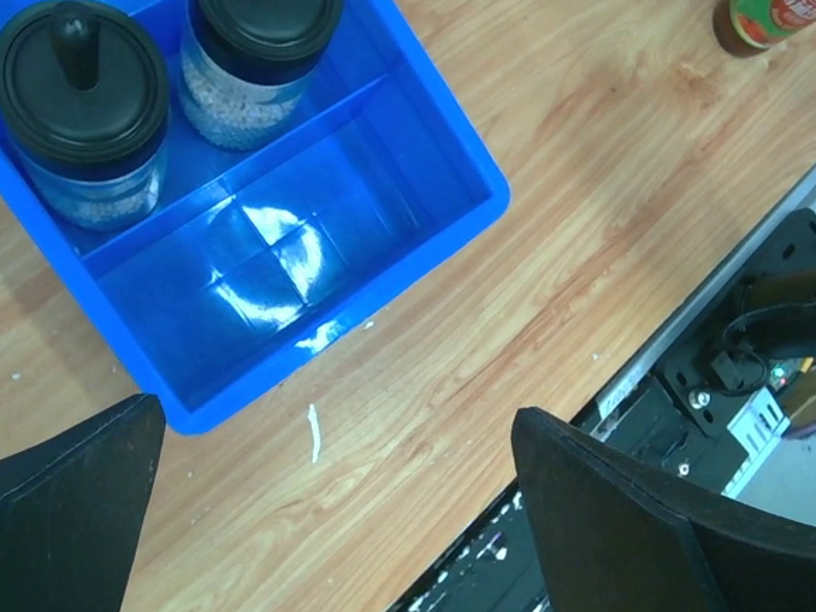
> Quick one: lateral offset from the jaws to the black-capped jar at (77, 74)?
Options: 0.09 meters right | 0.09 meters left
0.09 meters left
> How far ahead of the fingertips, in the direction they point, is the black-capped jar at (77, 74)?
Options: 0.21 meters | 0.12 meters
0.12 meters
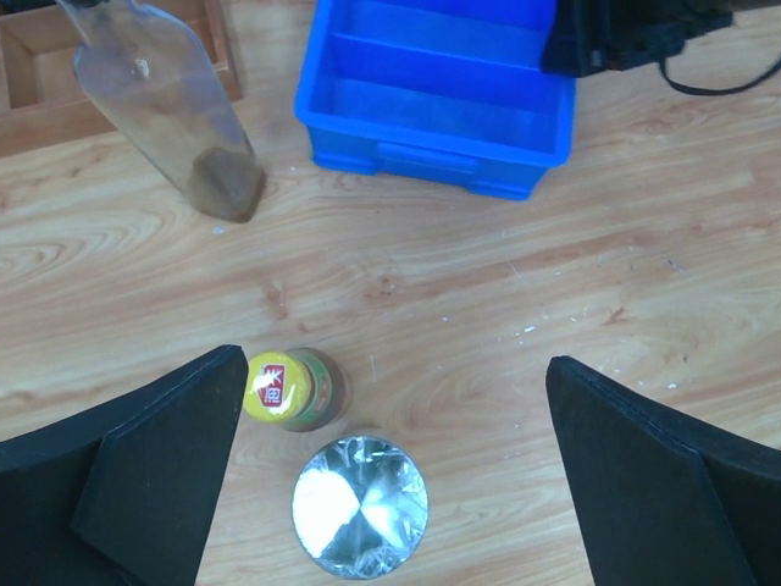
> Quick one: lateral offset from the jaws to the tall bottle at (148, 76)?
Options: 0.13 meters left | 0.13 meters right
0.13 meters left
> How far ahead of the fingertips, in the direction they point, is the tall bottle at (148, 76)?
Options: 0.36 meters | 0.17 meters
0.17 meters
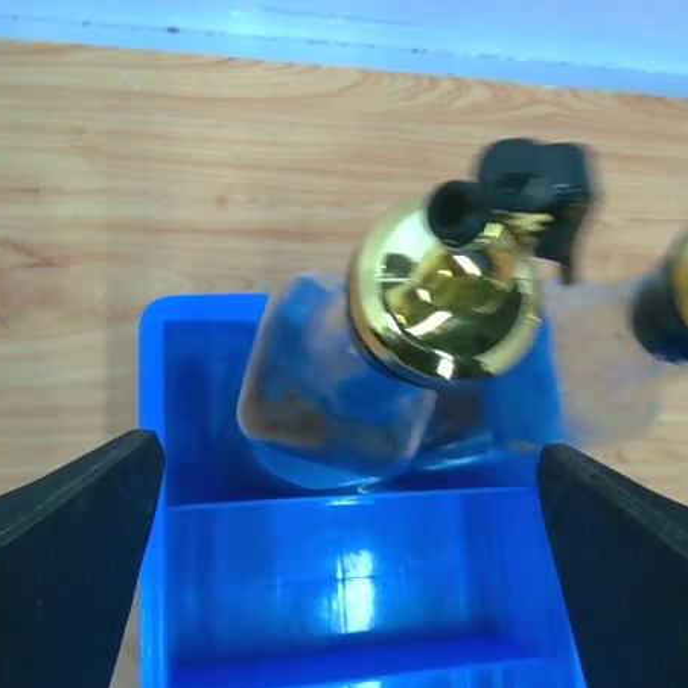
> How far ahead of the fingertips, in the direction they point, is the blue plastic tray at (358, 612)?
0.05 meters.
